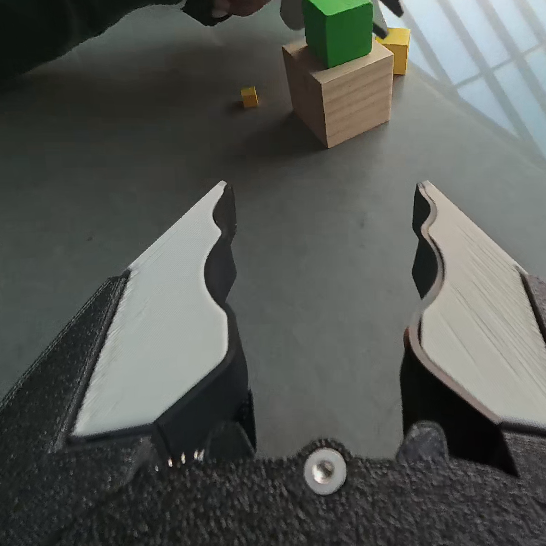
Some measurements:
Operator: pixel (374, 220) vs pixel (95, 50), which is further away
Robot: The more distant is pixel (95, 50).
Operator: Which is nearest the camera out of pixel (122, 396) and pixel (362, 354)?
Robot: It's pixel (122, 396).
Operator: What depth does the camera see pixel (339, 31) at?
Robot: Approximately 192 mm.
Operator: What's the camera's distance to pixel (123, 289)?
Robot: Looks like 94 mm.
